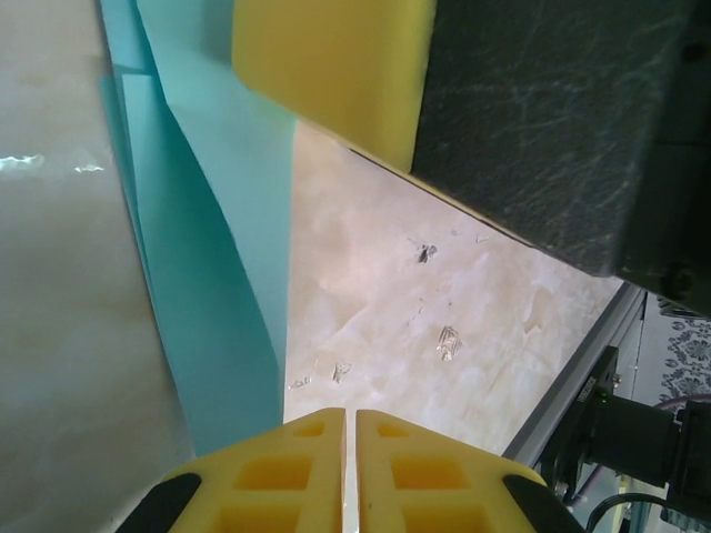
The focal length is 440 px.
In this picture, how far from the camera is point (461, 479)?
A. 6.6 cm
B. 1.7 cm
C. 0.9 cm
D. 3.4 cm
A.
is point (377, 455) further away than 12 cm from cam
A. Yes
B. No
B.
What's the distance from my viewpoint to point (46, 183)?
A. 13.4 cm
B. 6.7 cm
B.
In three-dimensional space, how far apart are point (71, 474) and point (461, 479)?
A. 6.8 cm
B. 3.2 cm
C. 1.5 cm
A.
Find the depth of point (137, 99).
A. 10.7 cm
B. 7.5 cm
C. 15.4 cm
B.
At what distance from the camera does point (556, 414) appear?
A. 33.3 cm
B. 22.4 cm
A.
